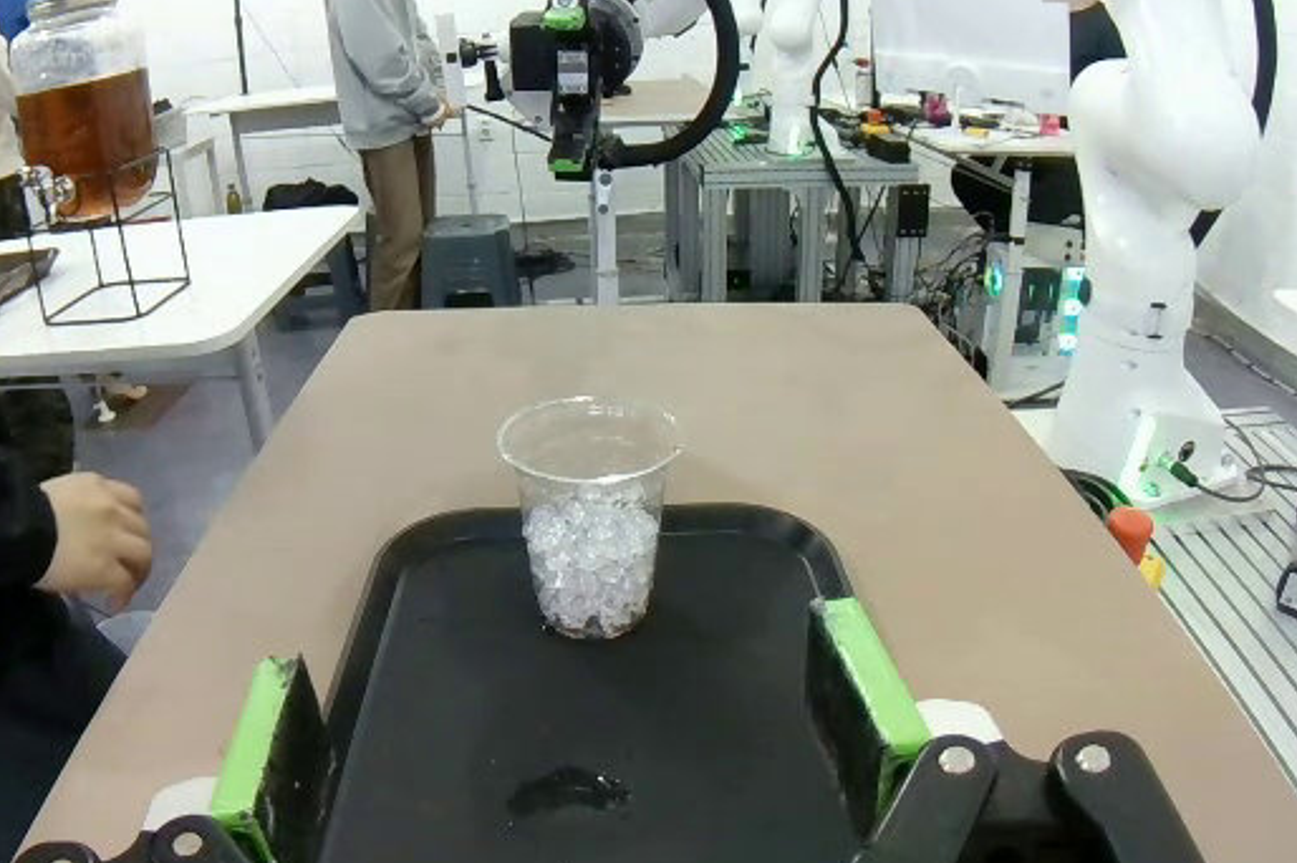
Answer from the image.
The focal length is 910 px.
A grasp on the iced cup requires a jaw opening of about 68 mm.
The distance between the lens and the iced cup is 467 mm.
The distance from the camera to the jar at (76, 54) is 832 mm.
